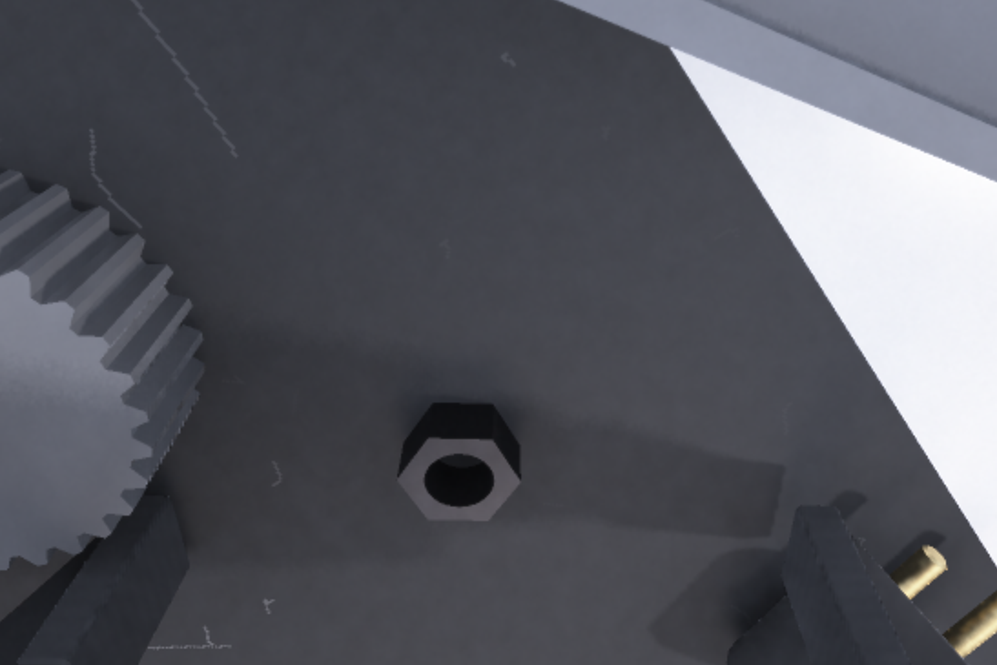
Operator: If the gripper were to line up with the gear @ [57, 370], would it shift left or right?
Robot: Left, that's it.
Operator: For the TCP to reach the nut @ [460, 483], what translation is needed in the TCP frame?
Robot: 0.4 cm left, 1.1 cm up and 0.1 cm forward in the hand's frame.
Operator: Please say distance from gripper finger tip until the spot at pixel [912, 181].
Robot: 8.5 cm away.
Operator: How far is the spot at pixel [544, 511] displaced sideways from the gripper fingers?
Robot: Approximately 1.0 cm right.
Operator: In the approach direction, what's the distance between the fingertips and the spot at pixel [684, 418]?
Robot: Still 0.6 cm.
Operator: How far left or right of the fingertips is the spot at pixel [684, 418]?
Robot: Around 3.2 cm right.
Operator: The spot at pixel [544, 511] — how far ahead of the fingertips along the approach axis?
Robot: Something like 0.5 cm.
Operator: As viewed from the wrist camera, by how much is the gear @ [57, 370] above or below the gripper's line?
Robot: 4.4 cm up relative to the gripper axis.
